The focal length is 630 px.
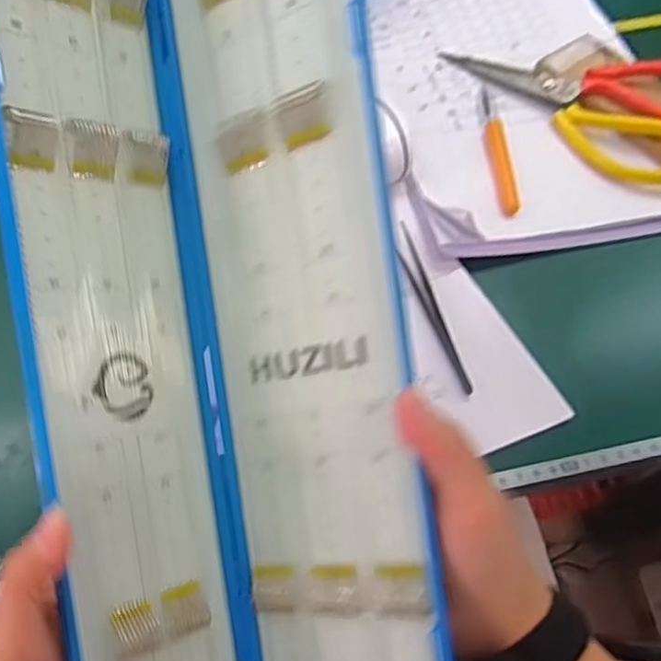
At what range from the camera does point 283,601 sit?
0.275m

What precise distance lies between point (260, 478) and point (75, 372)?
99 mm

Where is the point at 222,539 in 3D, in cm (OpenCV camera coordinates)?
(-5.1, 9.7, 28.1)

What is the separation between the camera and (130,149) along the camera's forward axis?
0.916 ft

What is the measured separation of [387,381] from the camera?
273mm

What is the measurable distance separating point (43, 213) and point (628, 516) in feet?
3.518

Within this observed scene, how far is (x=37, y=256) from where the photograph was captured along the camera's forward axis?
9.25 inches

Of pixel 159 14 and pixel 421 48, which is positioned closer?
pixel 159 14

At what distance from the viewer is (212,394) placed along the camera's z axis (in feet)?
0.947

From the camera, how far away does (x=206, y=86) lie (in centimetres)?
30.0

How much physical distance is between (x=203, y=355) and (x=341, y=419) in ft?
0.225

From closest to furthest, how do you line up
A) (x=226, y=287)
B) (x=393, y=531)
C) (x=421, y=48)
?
(x=393, y=531) < (x=226, y=287) < (x=421, y=48)

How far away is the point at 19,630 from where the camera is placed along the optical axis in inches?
7.82

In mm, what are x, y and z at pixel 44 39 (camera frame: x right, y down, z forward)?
(-119, -118, 260)

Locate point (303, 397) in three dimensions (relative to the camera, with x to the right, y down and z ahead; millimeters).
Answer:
(-14, 31, 283)

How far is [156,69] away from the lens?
0.995 feet

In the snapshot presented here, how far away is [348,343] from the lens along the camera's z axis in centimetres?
27.9

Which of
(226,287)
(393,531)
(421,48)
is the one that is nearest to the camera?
(393,531)

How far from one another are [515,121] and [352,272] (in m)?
0.330

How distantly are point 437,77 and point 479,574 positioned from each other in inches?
16.84

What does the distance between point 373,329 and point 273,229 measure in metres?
0.063

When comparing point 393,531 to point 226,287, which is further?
point 226,287

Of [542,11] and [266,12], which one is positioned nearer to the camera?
[266,12]
